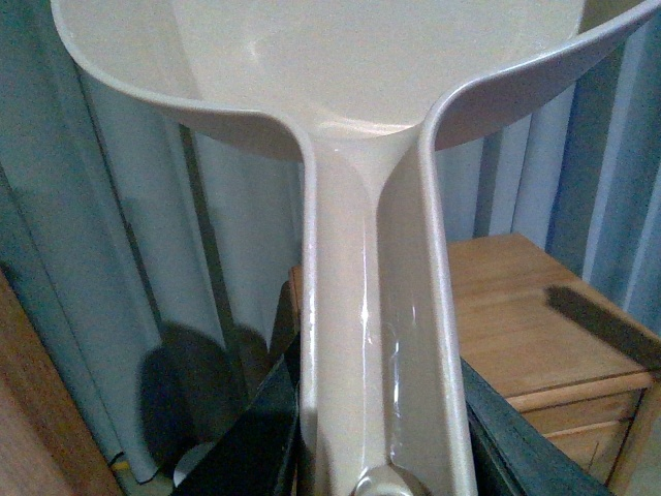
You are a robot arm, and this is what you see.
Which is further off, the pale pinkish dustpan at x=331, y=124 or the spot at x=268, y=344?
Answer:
the spot at x=268, y=344
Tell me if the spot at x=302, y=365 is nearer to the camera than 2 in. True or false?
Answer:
false
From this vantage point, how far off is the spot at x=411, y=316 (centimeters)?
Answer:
approx. 8.1 cm
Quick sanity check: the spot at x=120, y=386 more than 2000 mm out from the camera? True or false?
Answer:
false
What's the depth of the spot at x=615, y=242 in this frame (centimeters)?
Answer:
approx. 87.9 cm
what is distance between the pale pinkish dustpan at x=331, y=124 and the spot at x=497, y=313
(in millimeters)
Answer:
approx. 549 mm
